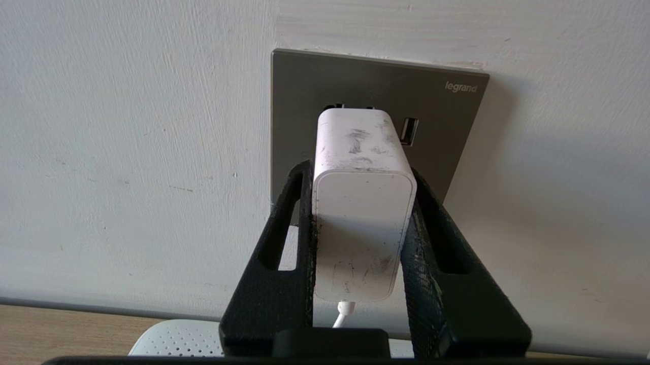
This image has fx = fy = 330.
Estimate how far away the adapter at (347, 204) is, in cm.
9.2
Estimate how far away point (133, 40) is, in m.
0.140
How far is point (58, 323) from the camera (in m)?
0.211
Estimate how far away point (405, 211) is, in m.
0.094
